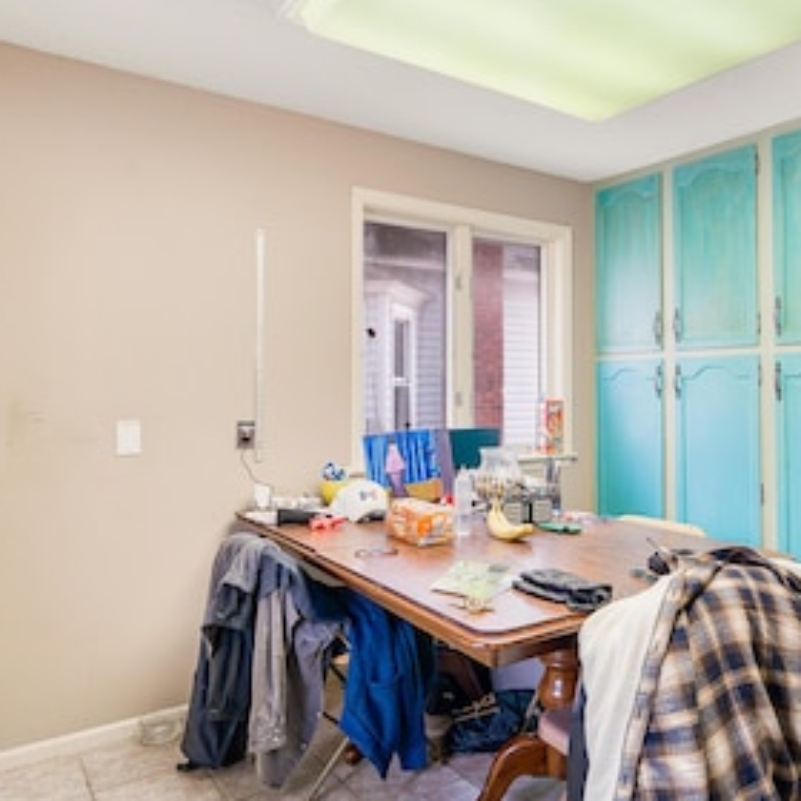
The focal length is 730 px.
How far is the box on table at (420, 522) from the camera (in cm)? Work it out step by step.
Opposite edges: (385, 522), (456, 522)
Real size ≈ 23.4 cm
Apparent size = 456 - 385 = 71 px
Depth = focal length · real size / apparent size = 730 · 23.4 / 71 = 240.6 cm
